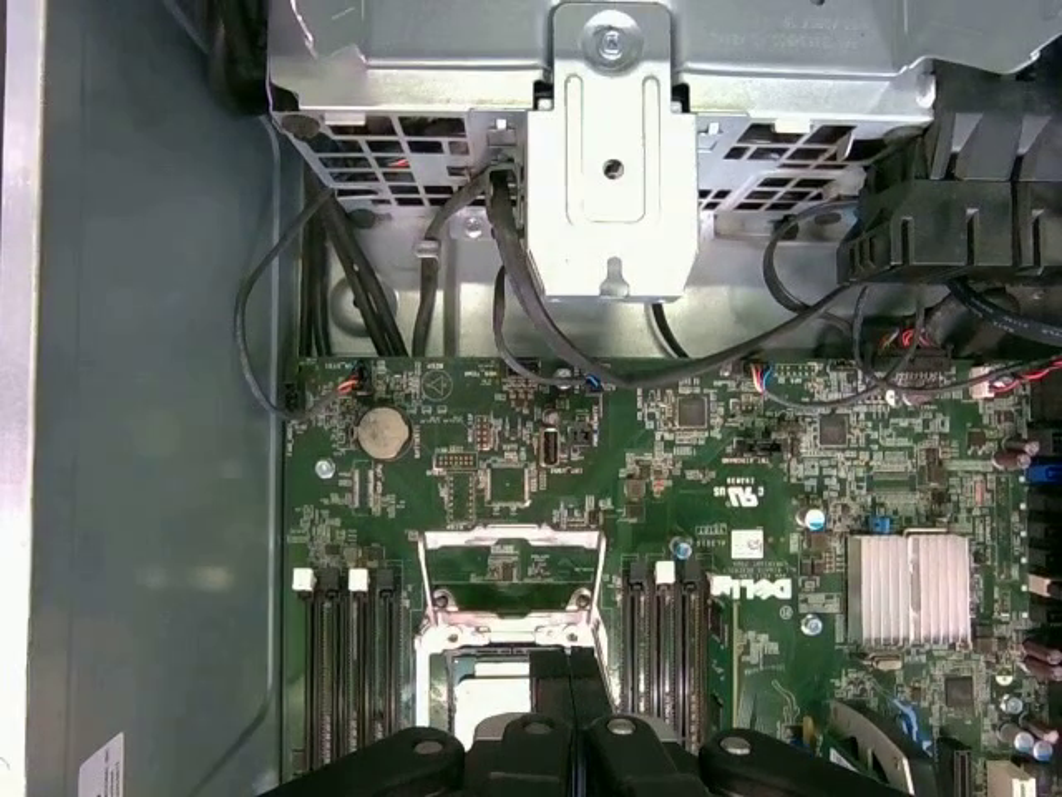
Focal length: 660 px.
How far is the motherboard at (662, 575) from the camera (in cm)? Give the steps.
Actual span ≈ 30.1 cm
Edge pixels: (284, 565), (1029, 585)
Apparent span = sqrt((1029 - 284)^2 + (585 - 565)^2) = 745 px
Distance from the camera = focal length * actual span / apparent span = 660 * 30.1 / 745 = 26.7 cm
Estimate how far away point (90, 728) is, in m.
0.14
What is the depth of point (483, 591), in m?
0.26
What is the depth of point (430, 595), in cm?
25.8
